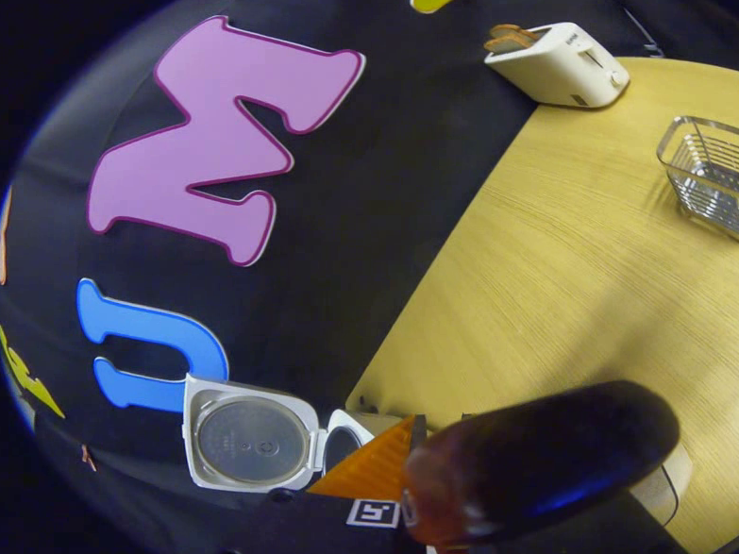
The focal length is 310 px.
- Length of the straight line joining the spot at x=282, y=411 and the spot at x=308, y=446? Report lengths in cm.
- 9.0 cm.
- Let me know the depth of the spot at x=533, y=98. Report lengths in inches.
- 16.8 in.
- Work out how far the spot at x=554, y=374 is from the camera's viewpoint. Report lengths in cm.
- 29.9 cm.
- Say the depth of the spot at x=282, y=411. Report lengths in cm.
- 42.6 cm.
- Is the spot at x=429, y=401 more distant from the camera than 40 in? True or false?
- False.
